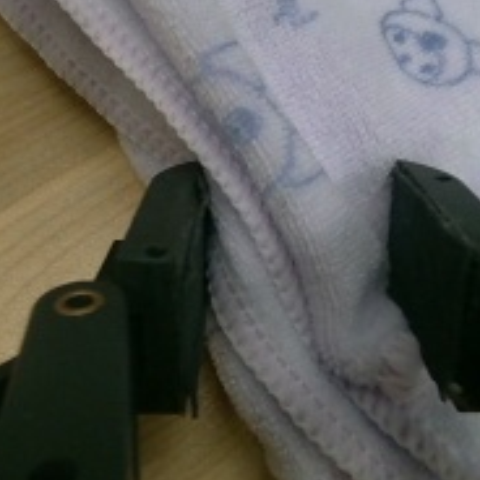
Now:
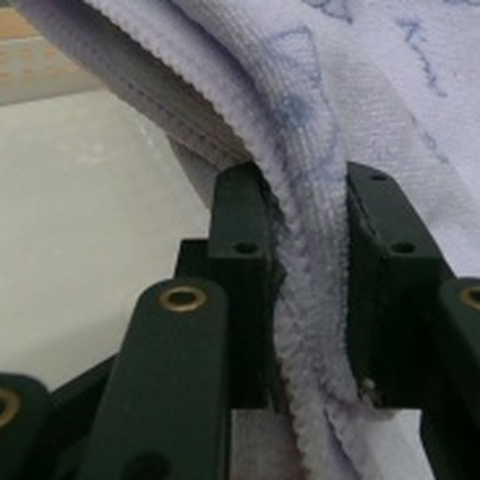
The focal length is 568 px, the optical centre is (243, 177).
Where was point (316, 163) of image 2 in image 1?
moved
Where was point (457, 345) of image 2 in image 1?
on the gripper
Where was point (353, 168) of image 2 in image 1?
moved
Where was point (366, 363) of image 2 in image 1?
on the gripper
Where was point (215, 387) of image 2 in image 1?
on the gripper
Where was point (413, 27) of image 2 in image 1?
moved
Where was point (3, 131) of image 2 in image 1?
out of view
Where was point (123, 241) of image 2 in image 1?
out of view
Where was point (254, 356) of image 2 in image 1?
on the gripper
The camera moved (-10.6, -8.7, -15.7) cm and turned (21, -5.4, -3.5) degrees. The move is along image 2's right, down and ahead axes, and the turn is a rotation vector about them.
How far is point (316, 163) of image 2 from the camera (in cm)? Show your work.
Same point in image 1: it moved, so can't triangulate
Depth by eye ≈ 9.2 cm
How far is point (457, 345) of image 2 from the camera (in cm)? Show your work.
Same point in image 1: it moves with the camera, so can't triangulate
Depth by eye ≈ 6.5 cm
